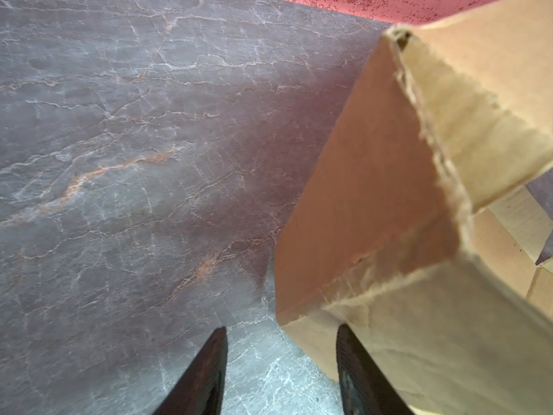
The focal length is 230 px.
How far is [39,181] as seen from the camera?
6.94 inches

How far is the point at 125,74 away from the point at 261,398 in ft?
0.944

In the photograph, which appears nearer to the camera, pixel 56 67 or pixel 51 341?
pixel 51 341

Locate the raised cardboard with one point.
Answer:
(376, 201)

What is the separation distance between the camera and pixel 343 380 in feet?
0.276

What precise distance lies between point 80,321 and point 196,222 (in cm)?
9.3

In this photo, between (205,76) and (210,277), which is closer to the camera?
(210,277)

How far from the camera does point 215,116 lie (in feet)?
0.786

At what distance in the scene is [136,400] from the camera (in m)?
0.147

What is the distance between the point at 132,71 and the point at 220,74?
0.085 meters

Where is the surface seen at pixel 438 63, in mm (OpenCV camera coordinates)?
(38, -31, 53)

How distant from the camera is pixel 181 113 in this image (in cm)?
23.0

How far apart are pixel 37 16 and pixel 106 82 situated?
0.093 meters

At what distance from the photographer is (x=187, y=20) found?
27.8cm

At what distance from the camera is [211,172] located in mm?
216

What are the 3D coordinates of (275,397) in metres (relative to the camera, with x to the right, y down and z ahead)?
(0.000, 0.125, 0.166)

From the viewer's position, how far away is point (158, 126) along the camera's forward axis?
0.218 meters

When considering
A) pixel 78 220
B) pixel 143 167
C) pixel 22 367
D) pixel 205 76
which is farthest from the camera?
pixel 205 76
